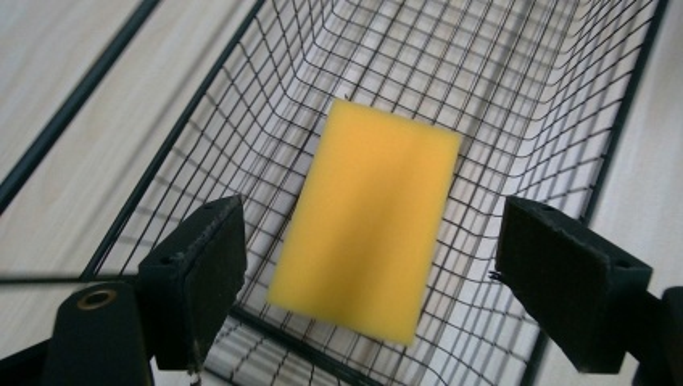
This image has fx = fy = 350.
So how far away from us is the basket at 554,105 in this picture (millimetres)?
214
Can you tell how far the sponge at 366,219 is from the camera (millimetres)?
161
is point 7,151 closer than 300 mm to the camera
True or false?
True.
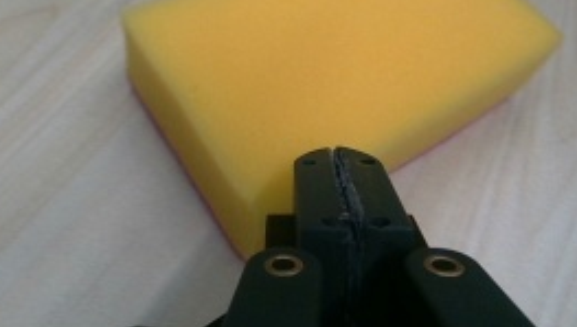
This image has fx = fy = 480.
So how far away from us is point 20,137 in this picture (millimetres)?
137
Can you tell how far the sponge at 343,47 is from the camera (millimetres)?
122
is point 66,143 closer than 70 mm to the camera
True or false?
False.
